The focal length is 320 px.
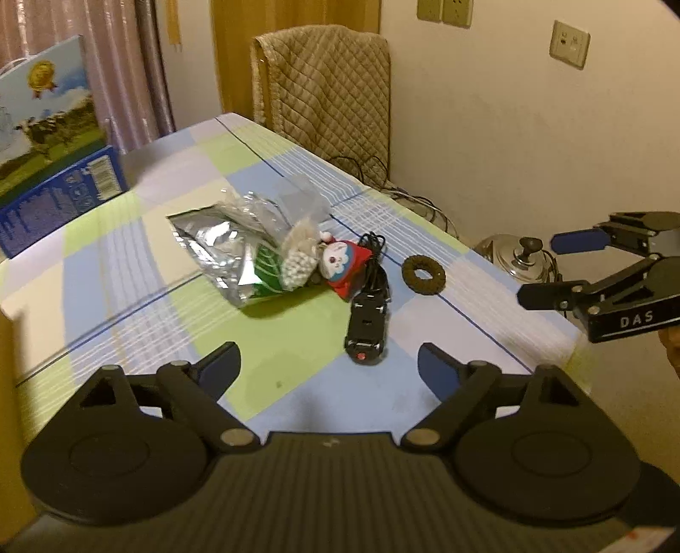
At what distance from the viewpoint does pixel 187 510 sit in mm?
35

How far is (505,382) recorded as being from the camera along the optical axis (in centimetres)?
8.2

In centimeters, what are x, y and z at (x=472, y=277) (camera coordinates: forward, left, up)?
(33.3, -15.9, -0.9)

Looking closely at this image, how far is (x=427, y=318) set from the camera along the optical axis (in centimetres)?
29.9

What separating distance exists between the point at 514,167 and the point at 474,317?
583 mm

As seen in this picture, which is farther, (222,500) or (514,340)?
(514,340)

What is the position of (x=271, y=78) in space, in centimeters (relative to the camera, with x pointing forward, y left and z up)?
(62.7, 13.7, 43.9)

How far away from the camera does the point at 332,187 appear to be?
453mm

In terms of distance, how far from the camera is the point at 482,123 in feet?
2.257

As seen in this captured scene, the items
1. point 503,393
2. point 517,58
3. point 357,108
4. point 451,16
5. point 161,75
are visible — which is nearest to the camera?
point 503,393

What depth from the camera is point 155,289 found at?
0.320m

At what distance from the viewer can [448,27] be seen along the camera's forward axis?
597 mm

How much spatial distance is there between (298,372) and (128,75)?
1422 millimetres

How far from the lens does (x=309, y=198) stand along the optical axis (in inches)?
16.60

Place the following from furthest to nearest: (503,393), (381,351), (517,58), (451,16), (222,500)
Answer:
1. (451,16)
2. (517,58)
3. (381,351)
4. (503,393)
5. (222,500)

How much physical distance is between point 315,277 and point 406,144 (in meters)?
0.783

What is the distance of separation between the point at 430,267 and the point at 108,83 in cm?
146.3

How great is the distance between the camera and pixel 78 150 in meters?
0.355

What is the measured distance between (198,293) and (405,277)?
0.220 m

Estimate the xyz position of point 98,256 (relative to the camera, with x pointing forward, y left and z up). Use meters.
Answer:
(0.352, 0.320, 0.019)

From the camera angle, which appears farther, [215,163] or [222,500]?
[215,163]

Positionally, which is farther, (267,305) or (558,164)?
(558,164)

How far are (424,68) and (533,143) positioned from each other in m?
0.366
